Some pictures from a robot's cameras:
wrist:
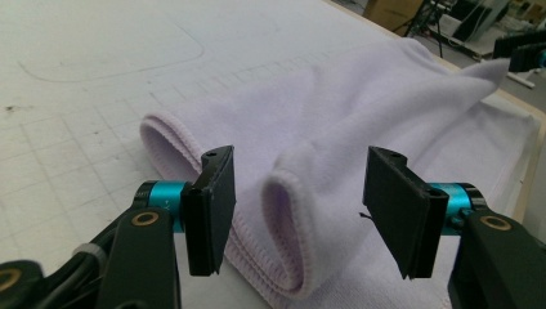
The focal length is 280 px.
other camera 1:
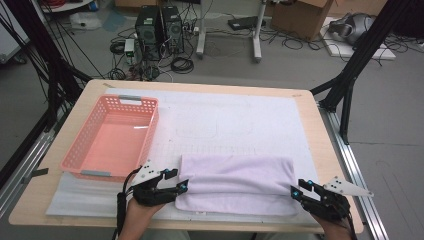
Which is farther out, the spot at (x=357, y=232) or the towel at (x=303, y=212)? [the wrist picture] spot at (x=357, y=232)
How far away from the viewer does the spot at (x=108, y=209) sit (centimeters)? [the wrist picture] 13.8
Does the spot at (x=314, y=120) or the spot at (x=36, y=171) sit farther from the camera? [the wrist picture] spot at (x=314, y=120)
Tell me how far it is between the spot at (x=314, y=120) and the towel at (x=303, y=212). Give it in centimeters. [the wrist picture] 11.9
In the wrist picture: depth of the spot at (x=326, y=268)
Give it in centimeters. 10.6
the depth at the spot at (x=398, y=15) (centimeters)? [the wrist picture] 245.9
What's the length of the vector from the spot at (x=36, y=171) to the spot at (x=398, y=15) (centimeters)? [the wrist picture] 290.8
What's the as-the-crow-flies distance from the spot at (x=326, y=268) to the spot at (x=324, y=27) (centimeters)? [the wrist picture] 38.9
